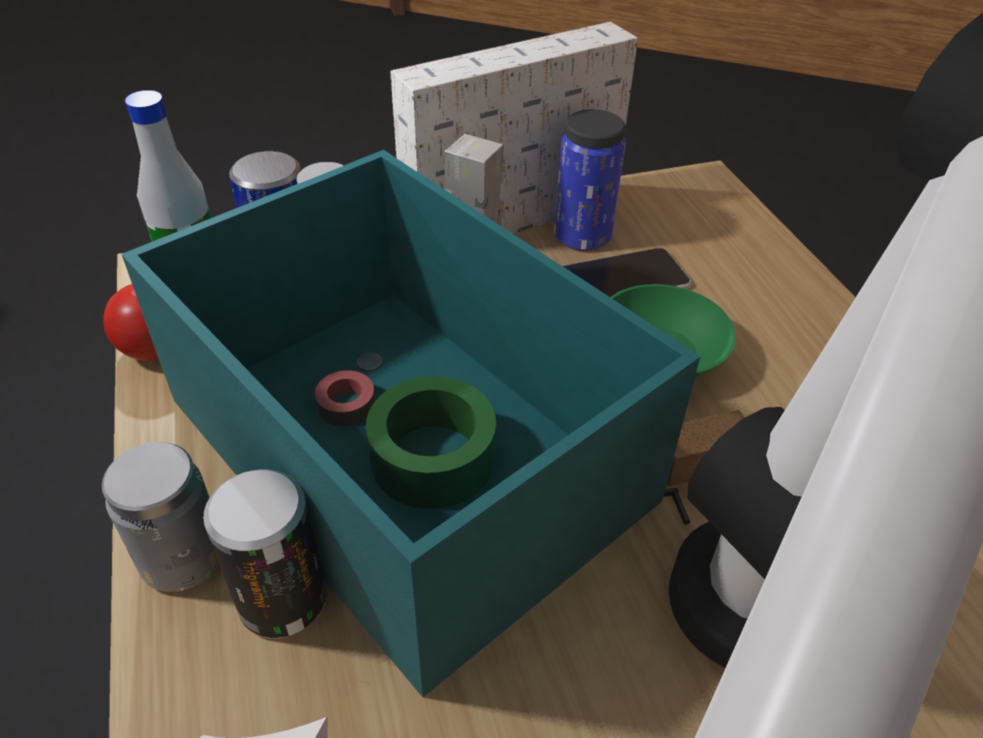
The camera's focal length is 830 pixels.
Prompt: need width of the can at (266, 552)
Tell me briefly.
Response: I'd say 6 cm.

Prompt: I need the width of the roll of tape at (342, 386). Tell me briefly.
Response: That'd be about 5 cm.

